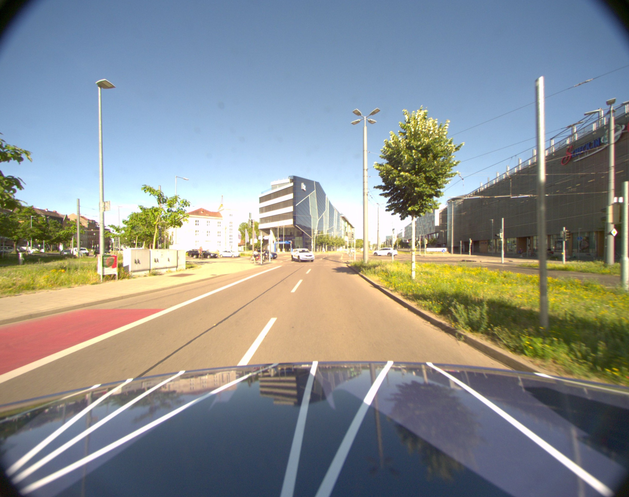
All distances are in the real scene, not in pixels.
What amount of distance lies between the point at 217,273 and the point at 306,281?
24.6 ft

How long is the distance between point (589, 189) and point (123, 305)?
64.5m

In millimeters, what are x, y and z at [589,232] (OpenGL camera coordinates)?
(48766, 2741, -39138)

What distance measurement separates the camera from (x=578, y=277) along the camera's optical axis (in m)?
13.6

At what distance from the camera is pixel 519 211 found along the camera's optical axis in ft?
188

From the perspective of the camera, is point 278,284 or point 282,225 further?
point 282,225

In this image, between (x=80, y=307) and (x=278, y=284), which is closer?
(x=80, y=307)

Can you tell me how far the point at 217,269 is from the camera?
16.9 m

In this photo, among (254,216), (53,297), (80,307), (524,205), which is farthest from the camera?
(524,205)

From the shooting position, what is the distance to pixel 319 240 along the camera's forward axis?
72.1 m

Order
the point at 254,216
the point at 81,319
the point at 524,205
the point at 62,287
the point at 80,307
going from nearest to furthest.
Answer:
the point at 81,319 → the point at 80,307 → the point at 62,287 → the point at 254,216 → the point at 524,205

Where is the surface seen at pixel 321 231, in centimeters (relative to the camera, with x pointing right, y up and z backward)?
(235, 567, -7295)

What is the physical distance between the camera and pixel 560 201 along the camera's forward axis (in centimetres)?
4521

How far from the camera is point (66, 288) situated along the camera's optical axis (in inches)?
335

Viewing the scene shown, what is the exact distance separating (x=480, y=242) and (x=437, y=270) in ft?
269

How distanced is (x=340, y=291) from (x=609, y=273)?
16530 millimetres

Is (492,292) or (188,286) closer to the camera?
(492,292)

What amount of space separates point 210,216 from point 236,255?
143 ft

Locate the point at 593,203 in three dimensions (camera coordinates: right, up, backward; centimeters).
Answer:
(4824, 777, -3823)

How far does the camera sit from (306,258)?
26.0m

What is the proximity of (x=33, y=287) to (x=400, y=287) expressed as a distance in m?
13.9

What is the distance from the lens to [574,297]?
22.7ft

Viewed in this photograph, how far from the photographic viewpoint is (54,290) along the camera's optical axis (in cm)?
845
